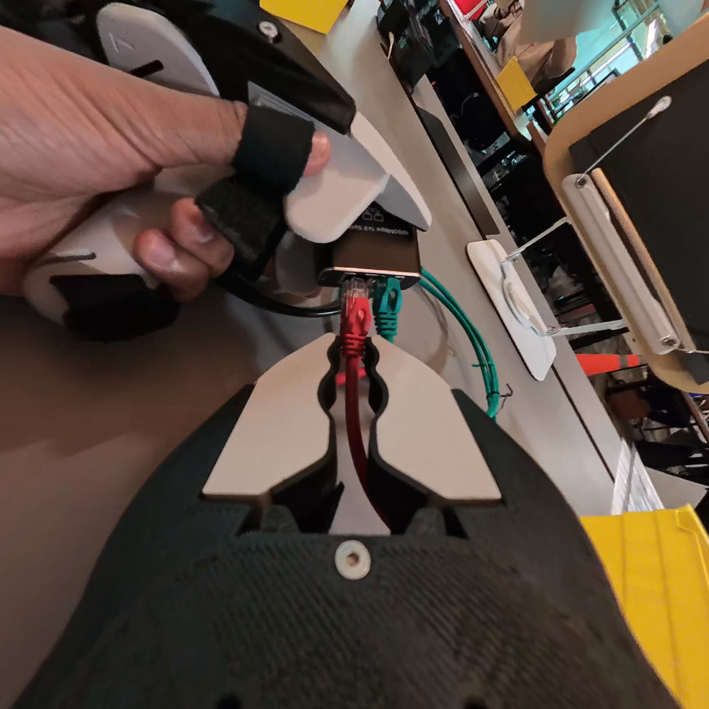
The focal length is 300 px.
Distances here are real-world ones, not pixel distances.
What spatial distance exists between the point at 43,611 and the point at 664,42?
7.30 meters

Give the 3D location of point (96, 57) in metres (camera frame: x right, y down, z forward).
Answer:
(-0.098, -0.113, 0.113)

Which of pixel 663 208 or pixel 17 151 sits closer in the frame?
pixel 17 151

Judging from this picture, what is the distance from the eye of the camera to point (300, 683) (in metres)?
0.04

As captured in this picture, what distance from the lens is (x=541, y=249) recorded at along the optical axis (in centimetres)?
215.8

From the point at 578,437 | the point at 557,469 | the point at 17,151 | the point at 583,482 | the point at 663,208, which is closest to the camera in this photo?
the point at 17,151

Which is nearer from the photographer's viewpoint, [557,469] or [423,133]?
[557,469]

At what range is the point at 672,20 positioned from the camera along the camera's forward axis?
4.00m

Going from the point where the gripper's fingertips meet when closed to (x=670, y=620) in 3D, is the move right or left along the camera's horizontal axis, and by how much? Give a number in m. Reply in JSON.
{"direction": "right", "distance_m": 0.222}

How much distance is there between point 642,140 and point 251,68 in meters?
0.39

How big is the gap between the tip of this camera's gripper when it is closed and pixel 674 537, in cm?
33.8

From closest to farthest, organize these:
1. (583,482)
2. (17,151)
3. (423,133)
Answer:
(17,151)
(583,482)
(423,133)

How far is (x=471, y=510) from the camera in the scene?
62 mm

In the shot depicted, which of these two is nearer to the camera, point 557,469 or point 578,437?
point 557,469

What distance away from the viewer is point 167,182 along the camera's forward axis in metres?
0.11

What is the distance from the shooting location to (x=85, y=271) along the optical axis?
95 millimetres

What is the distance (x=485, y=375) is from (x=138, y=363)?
26.5 centimetres

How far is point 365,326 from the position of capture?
5.31 inches

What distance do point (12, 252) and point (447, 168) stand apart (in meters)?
0.57

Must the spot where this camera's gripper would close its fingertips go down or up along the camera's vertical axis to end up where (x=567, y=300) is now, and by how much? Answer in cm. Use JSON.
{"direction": "up", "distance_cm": 66.8}

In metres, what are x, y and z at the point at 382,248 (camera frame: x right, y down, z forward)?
(0.014, -0.051, 0.143)

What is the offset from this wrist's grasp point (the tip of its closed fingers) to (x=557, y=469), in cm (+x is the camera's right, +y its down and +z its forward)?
(24.8, 14.8, 21.9)

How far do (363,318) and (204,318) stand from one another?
3.40 inches

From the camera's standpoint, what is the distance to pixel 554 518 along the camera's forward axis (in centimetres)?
6.1

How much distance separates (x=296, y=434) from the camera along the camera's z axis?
0.258 feet

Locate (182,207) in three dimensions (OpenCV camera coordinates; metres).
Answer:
(-0.057, -0.048, 0.098)

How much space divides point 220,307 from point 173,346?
3.4cm
